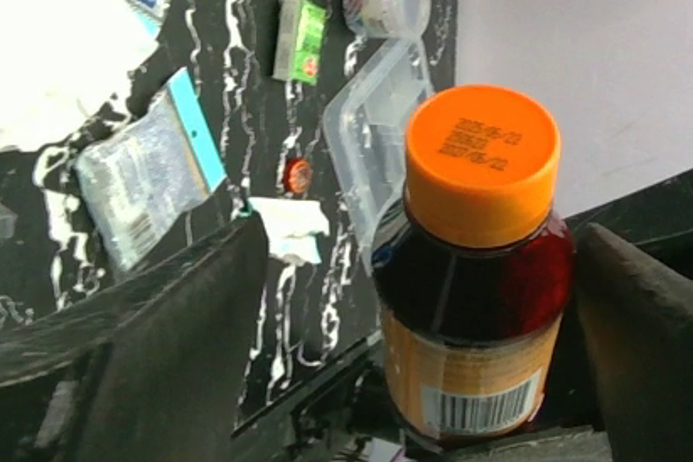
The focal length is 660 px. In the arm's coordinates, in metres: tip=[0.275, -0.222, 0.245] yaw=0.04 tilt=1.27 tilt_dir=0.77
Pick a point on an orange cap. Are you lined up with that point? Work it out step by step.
Orange cap: pixel (483, 144)
Spot straight below the gripper: left of the image
Gap right in the image ≈ -0.020 m, ignoring height (the point only appears right of the landing spot because of the viewpoint)
Gap up in the image ≈ 0.025 m
Image right, in the arm's axes = (cos(yaw), sin(yaw)) = (cos(0.04), sin(0.04)) = (0.999, 0.040)
Image up, in the arm's axes = (-sin(yaw), cos(yaw)) = (-0.040, 0.999)
Move = gap right · image right + gap up · image up = -0.020 · (0.999, 0.040) + 0.025 · (-0.040, 0.999) = (-0.021, 0.024) m
Target = tip + move = (0.275, -0.222) + (-0.021, 0.024) = (0.254, -0.198) m
Length of the move = √((-0.021)² + 0.024²) = 0.032 m
Lined up (within 0.02 m)? 0.032 ≥ 0.02, so no
